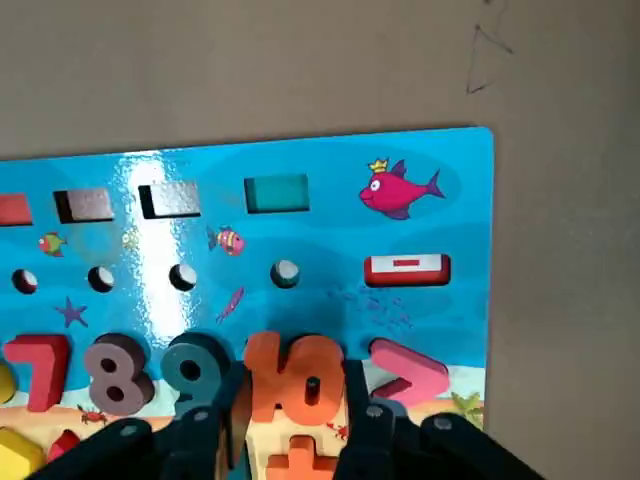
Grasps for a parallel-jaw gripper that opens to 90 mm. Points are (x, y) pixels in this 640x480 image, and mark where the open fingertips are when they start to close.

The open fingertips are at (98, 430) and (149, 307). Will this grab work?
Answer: Yes

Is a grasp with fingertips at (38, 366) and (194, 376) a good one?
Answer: No

